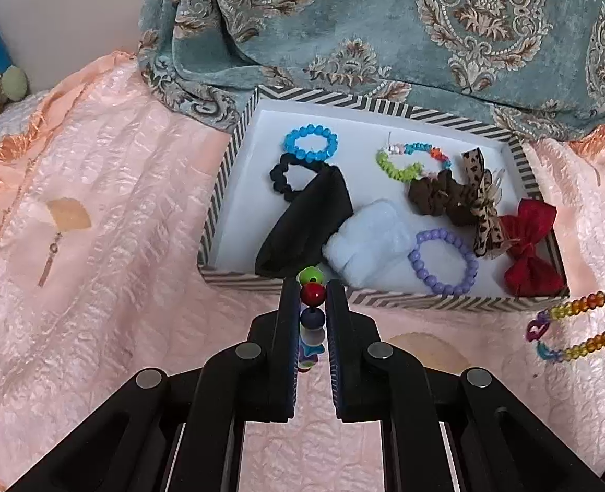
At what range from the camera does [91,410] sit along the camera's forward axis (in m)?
0.168

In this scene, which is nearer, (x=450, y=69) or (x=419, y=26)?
(x=419, y=26)

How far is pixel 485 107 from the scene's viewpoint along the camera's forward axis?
380 millimetres

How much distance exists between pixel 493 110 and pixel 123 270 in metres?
0.492

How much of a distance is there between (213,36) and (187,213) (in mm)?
242

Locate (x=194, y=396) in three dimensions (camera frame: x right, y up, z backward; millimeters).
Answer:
(-25, -35, -65)

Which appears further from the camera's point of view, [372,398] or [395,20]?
[395,20]

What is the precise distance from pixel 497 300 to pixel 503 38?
363mm

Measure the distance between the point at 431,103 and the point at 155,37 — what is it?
37.6 centimetres

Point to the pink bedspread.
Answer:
[80, 290]

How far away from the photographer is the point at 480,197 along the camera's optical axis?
291 mm

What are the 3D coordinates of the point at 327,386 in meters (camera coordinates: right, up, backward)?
(0.017, -0.102, -0.217)

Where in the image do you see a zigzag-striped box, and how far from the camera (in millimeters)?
(231, 164), 284 millimeters

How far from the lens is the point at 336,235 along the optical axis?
0.751 ft

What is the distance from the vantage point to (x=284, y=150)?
1.068 feet

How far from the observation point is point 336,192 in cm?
24.9

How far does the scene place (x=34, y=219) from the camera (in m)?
0.261

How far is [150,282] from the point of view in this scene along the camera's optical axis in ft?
0.786

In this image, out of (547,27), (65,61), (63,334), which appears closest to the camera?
(63,334)

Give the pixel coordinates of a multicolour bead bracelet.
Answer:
(312, 292)
